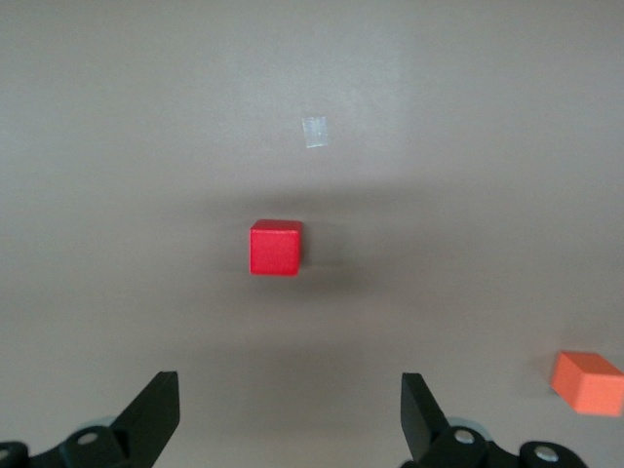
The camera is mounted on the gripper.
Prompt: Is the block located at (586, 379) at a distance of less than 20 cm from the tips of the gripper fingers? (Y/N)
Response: N

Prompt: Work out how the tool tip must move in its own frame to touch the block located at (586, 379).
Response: 30.7 cm to the right / 11.4 cm down / 23.8 cm forward

